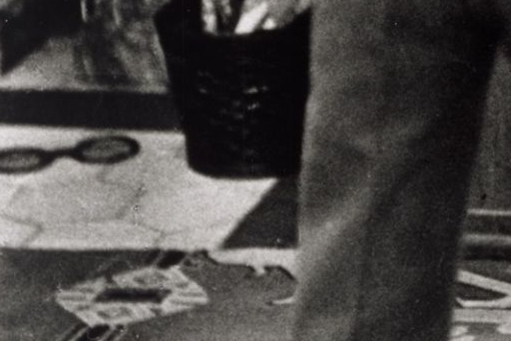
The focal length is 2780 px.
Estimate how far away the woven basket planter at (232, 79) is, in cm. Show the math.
Opposite edges: (195, 2), (195, 173)
Physical span ≈ 25.2 cm
Span in the image = 173 - 2 = 171 px
Depth = focal length * physical span / span in the image = 2780 * 25.2 / 171 = 409.7 cm
